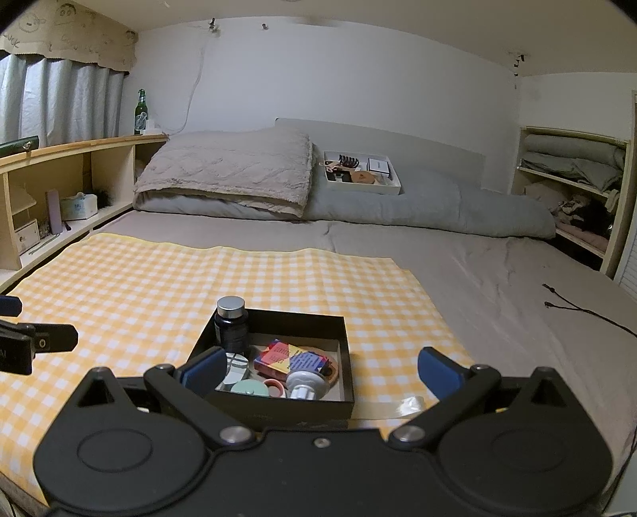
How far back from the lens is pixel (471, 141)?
54.3 inches.

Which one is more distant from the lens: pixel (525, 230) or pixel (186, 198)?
Pixel (525, 230).

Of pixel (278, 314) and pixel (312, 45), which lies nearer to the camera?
Pixel (278, 314).

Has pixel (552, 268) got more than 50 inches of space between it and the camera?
No.

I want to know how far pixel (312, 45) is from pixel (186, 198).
37.4 inches.

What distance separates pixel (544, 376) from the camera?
2.7 inches.

